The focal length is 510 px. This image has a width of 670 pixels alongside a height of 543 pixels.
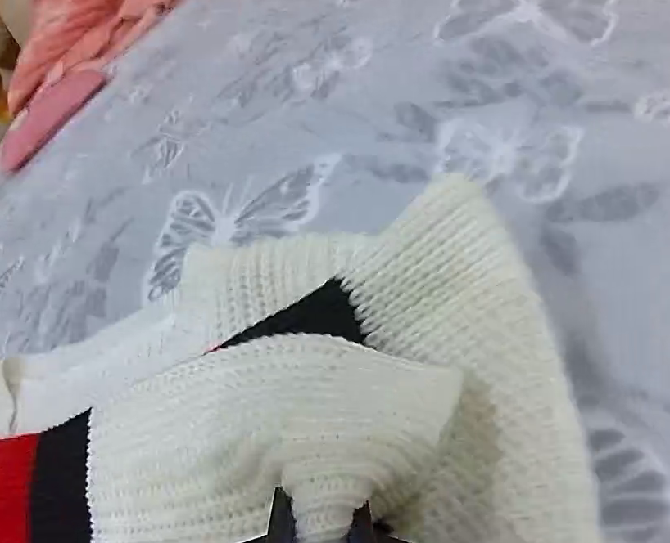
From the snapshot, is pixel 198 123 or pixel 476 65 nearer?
pixel 476 65

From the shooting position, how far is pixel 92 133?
23.35 inches

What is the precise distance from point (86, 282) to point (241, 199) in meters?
0.14

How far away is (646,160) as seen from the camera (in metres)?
0.19

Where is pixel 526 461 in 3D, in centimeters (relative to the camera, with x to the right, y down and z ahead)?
(4.8, 4.5, 11.2)

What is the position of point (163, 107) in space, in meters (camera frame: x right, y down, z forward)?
(-0.176, -0.180, 0.498)

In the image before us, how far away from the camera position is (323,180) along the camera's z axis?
27.0 centimetres

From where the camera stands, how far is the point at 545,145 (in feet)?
0.71

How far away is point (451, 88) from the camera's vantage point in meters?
0.28

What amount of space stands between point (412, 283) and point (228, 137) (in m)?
0.25

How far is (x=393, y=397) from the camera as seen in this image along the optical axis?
0.428 ft

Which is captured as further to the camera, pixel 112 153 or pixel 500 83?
pixel 112 153

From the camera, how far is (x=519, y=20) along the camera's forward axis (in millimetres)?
302

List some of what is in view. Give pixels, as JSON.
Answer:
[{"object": "white knit sweater", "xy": [320, 401]}]

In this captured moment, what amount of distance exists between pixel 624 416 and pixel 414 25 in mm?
325

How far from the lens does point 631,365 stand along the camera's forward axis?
14.0 cm

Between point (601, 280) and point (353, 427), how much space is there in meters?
0.10

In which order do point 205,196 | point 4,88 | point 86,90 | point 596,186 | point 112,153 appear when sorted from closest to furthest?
point 596,186
point 205,196
point 112,153
point 86,90
point 4,88
